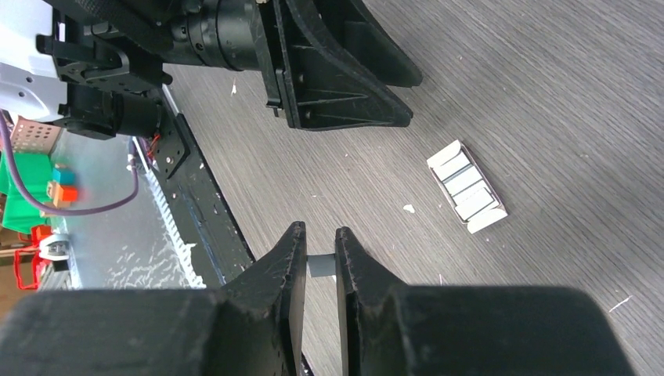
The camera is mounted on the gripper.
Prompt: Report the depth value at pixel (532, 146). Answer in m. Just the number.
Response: 0.24

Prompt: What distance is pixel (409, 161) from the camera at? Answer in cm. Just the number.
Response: 30

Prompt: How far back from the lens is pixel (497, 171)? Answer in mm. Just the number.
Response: 258

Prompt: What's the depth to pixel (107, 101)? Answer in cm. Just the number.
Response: 44

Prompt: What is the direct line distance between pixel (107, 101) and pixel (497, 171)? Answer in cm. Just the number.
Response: 47

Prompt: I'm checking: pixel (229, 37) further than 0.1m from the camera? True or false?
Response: true

